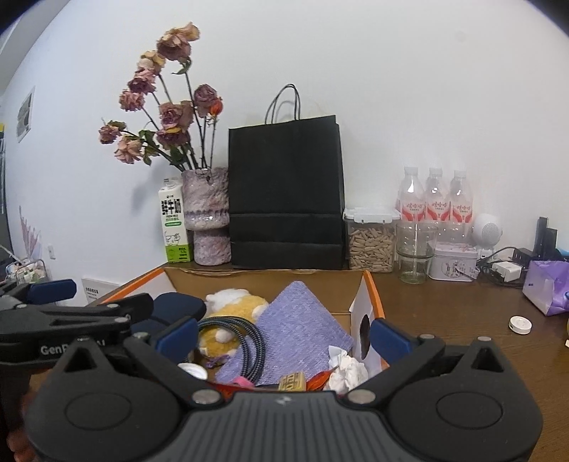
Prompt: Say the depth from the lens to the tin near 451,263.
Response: 46.1 centimeters

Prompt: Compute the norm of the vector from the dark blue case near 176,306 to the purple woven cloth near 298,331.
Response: 14.4 centimeters

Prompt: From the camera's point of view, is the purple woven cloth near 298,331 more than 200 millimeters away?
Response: yes

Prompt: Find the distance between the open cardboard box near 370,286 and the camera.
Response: 30.5 centimeters

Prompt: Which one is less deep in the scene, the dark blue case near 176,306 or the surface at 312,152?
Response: the dark blue case near 176,306

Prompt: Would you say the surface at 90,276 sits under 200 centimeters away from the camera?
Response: yes

